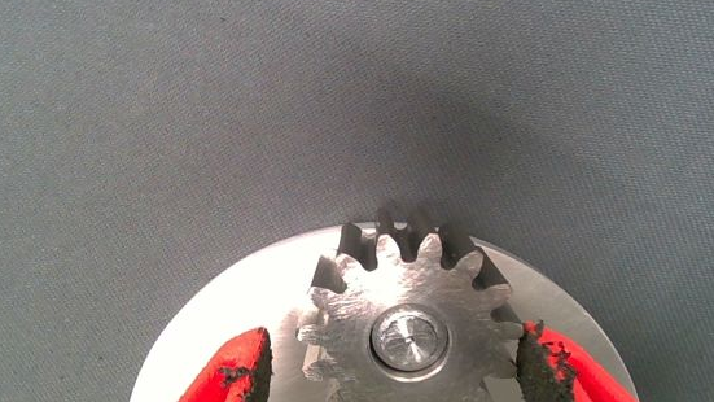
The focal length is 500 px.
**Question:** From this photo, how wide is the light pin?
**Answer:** 1.4 centimeters.

